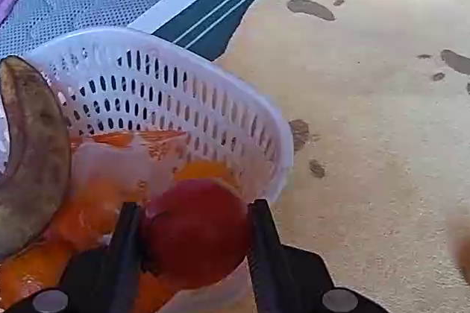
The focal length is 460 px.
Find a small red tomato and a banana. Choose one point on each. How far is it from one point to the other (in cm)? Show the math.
Small red tomato: at (196, 226), depth: about 10.7 cm
Banana: at (13, 212), depth: about 17.8 cm
Gap in the image plane: about 7.8 cm
Depth gap = 17.8 - 10.7 = 7.1 cm
Straight-line distance = sqrt(gap in the image plane^2 + depth gap^2) = sqrt(7.8^2 + 7.1^2) = 10.5 cm
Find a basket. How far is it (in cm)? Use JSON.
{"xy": [113, 78], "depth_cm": 28.0}
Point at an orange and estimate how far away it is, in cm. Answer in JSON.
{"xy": [34, 270], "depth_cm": 18.1}
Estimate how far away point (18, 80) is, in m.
0.224
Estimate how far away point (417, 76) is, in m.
0.293
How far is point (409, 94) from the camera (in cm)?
28.4
